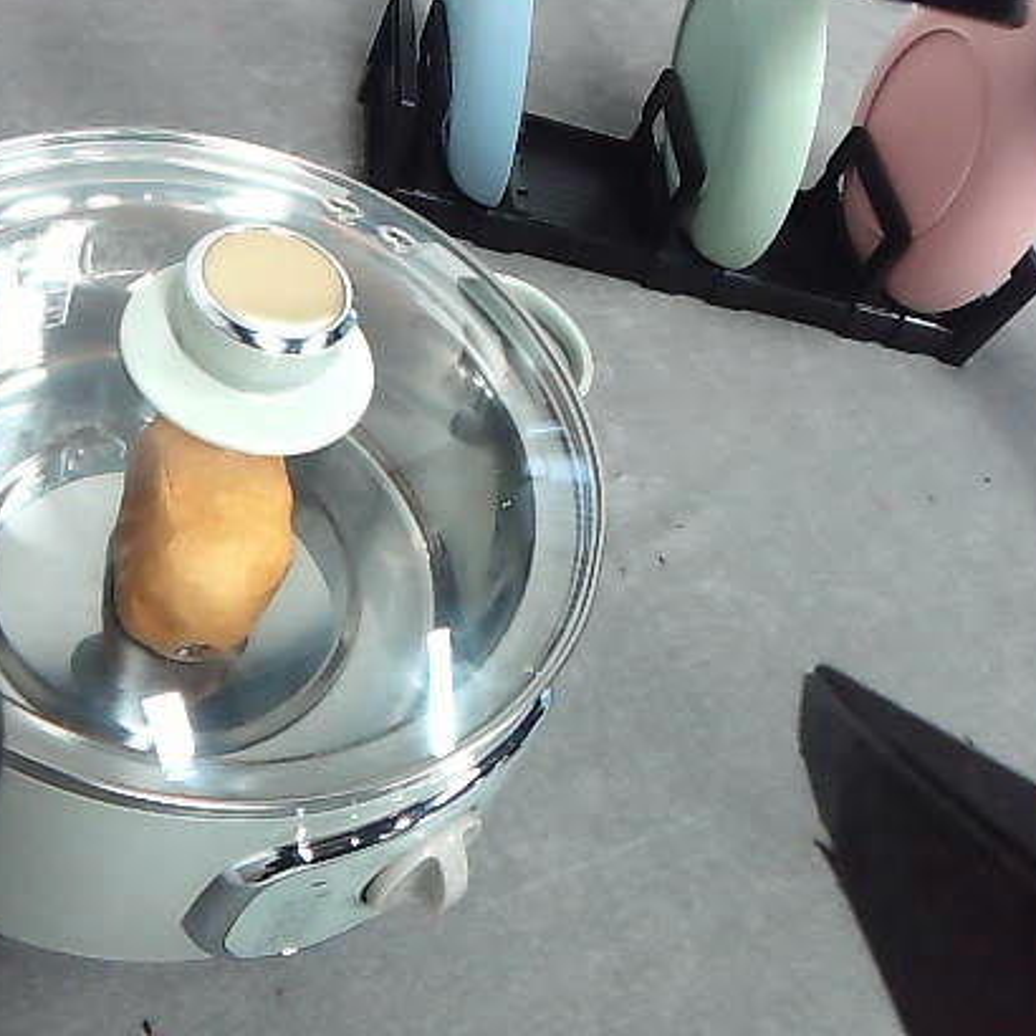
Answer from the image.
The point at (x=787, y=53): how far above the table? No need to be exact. It's 6 in up.
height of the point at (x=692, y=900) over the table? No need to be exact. It's 0 in up.
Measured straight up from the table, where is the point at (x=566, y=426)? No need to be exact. It's 5 in up.
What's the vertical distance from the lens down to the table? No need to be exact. The camera is at 16 in.
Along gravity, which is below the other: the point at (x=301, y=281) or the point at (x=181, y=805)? The point at (x=181, y=805) is lower.
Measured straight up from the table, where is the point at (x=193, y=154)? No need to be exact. Its height is 6 in.
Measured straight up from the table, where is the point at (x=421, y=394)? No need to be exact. It's 4 in up.
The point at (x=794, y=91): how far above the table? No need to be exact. Its height is 6 in.
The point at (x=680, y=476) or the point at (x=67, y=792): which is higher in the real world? It's the point at (x=67, y=792).
